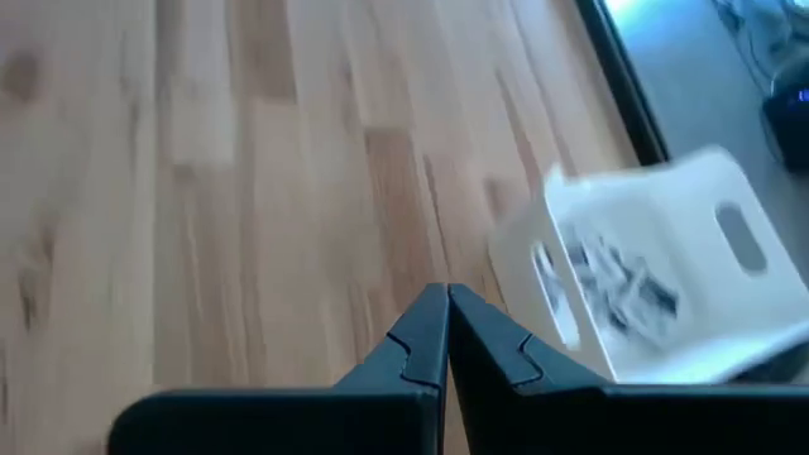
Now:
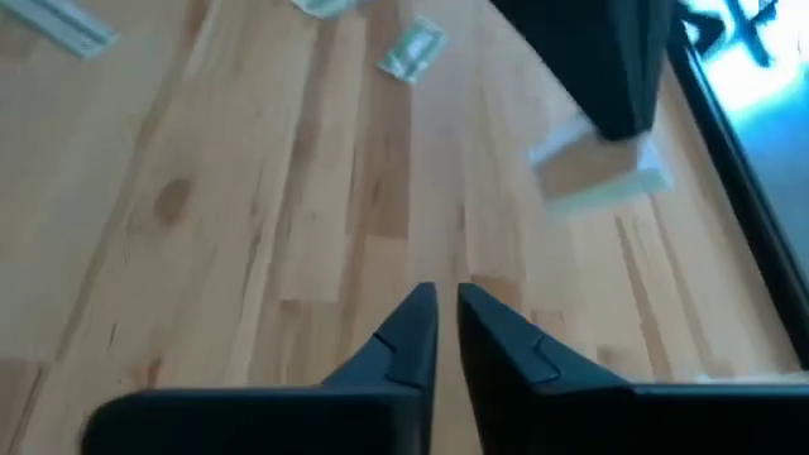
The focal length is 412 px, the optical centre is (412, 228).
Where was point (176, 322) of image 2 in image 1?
[63, 198]
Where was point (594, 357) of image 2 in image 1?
[483, 186]
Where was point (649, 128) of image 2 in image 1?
moved
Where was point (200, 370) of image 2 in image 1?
[102, 238]
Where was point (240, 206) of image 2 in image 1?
[108, 80]
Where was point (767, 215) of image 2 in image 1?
[624, 56]
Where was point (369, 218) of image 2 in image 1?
[254, 82]
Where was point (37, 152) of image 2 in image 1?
out of view
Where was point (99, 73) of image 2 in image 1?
out of view
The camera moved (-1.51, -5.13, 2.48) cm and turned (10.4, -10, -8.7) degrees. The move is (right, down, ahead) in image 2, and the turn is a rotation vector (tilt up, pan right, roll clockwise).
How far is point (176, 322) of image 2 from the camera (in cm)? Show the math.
In image 1: (63, 198)
Lens distortion: small
Corrected for the turn = (63, 198) rotated by (-10.4, 10, 8.7) degrees = (175, 231)
Parallax in y = 231 − 322 = -91 px
Pixels from centre = 231 − 228 = 3 px
Depth = (focal length × move down − pixels from centre × move ahead) / parallax = (412 × (-5.13) − 3 × 2.48) / (-91) = (-2113.56 − 7.44) / (-91) = -2121 / (-91) = 23.3 cm
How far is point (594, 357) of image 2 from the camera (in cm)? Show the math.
In image 1: (483, 186)
Lens distortion: small
Corrected for the turn = (483, 186) rotated by (-10.4, 10, 8.7) degrees = (560, 278)
Parallax in y = 278 − 357 = -79 px
Pixels from centre = 278 − 228 = 50 px
Depth = (focal length × move down − pixels from centre × move ahead) / parallax = (412 × (-5.13) − 50 × 2.48) / (-79) = (-2113.56 − 124) / (-79) = -2237.56 / (-79) = 28.3 cm
